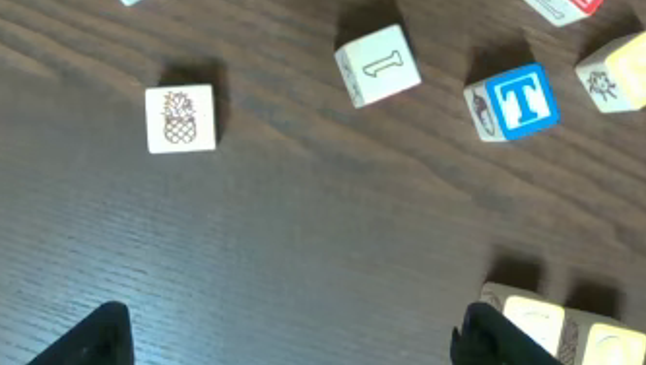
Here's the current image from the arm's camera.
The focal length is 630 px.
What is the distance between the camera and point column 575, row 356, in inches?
~12.6 inches

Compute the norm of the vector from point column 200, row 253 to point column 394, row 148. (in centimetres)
~11.2 centimetres

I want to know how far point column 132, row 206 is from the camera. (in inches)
~12.3 inches

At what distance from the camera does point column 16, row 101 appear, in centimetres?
~30.3 centimetres

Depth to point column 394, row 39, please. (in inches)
~11.6 inches

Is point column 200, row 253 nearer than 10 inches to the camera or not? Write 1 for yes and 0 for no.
0

